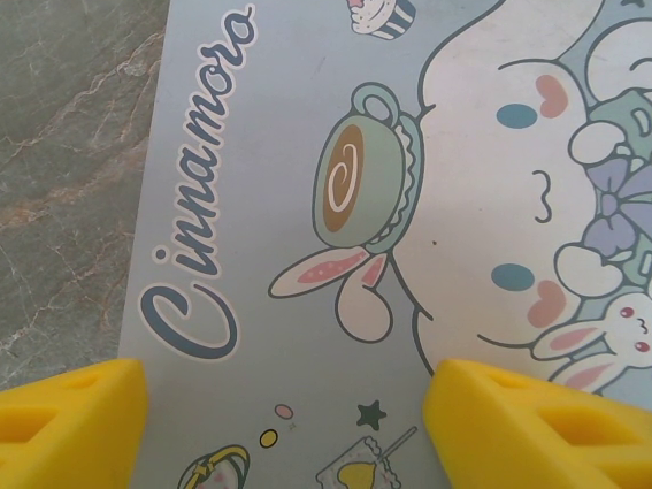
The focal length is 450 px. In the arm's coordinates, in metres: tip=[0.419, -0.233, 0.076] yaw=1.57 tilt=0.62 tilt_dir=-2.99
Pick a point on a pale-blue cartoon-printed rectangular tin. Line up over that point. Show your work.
Pale-blue cartoon-printed rectangular tin: at (369, 92)
Where the gripper would land: (311, 348)
Offset right in the picture ≈ 0.022 m
Offset up in the picture ≈ 0.089 m
Picture right, in the arm's axes = (cos(yaw), sin(yaw)) = (cos(1.57), sin(1.57)) = (0.001, 1.000)
Picture up, in the arm's axes = (-sin(yaw), cos(yaw)) = (-1.000, 0.001)
Move = offset right × picture right + offset up × picture up = 0.022 × (0.001, 1.000) + 0.089 × (-1.000, 0.001) = (-0.089, 0.022) m
Target = tip + move = (0.419, -0.233) + (-0.089, 0.022) = (0.330, -0.211) m
Distance to move = √((-0.089)² + 0.022²) = 0.092 m
Lined up to begin with (within 0.02 m)? 0.092 ≥ 0.02, so no
